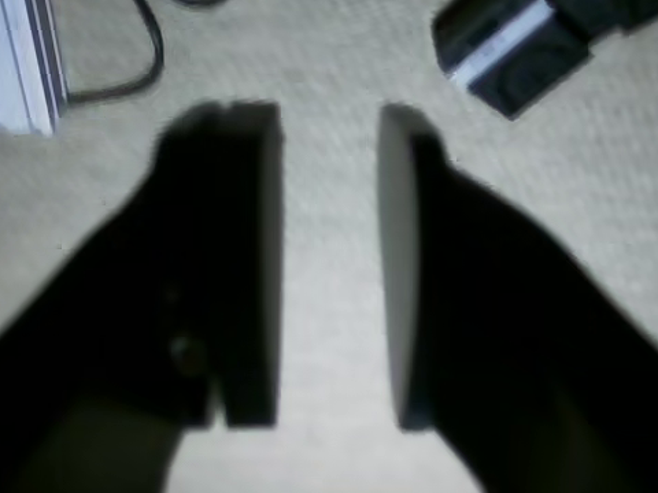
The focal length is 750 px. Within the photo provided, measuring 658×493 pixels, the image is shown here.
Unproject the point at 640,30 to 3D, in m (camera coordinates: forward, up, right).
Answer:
(0.689, 0.200, 0.289)

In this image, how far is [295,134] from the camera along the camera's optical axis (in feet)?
2.518

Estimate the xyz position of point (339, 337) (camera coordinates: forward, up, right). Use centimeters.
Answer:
(102.4, -12.3, 1.4)

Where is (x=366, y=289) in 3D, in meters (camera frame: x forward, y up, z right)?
(0.951, -0.054, 0.048)

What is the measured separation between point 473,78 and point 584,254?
1.133 ft

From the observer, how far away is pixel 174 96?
2.392 feet

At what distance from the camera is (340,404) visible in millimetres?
1147

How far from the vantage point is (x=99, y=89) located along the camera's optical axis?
2.367 feet

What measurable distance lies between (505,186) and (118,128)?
41.7 centimetres

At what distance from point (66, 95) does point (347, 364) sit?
549 millimetres

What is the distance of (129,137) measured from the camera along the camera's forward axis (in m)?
0.766

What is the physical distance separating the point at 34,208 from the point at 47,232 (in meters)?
0.037

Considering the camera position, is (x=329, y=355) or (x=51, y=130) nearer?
(x=51, y=130)

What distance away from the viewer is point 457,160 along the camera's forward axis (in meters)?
0.798

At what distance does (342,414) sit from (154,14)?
70.8 cm

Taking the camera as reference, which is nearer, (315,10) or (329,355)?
(315,10)

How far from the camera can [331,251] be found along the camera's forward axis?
897mm

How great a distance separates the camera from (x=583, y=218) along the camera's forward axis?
0.868m

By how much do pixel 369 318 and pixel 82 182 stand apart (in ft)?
1.322

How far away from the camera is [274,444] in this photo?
4.017ft
